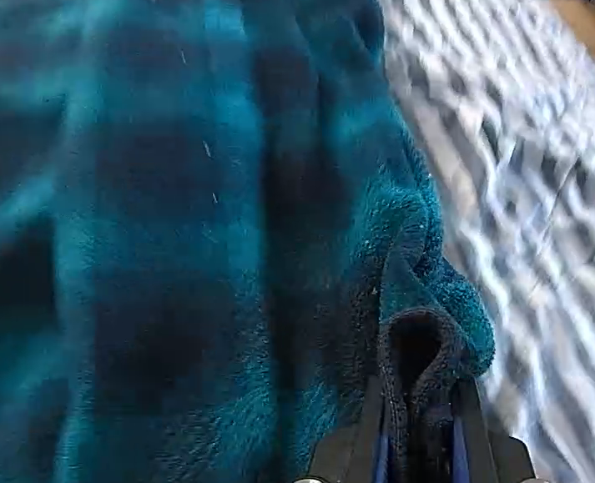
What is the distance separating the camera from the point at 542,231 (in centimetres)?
23.3

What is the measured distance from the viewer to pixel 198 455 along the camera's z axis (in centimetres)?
12.8

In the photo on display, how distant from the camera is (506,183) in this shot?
24.2 cm

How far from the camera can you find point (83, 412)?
0.123m

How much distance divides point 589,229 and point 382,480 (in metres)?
0.222

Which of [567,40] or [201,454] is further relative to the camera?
[567,40]

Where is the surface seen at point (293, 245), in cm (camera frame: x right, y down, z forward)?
(-0.1, 0.1, 17.2)

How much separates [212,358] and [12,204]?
8.2cm

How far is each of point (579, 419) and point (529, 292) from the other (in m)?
0.062

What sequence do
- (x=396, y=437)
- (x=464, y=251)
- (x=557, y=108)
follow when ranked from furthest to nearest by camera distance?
(x=557, y=108) > (x=464, y=251) > (x=396, y=437)

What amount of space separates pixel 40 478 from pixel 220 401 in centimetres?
5.7

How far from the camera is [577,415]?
0.613 feet

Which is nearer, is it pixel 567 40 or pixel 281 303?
pixel 281 303

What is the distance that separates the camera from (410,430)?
10.1 cm

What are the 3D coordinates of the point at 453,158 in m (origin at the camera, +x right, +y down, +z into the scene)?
(0.075, -0.041, 0.240)

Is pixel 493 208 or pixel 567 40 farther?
pixel 567 40

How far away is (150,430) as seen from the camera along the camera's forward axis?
128 millimetres

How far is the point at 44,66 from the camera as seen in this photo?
0.592ft

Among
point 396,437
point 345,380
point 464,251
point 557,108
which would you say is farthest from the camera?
point 557,108

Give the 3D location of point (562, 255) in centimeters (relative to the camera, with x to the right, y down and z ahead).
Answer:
(12.8, 0.6, 22.8)

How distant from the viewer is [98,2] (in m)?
0.202

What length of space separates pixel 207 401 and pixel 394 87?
18.9cm

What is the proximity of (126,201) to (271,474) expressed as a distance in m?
0.090
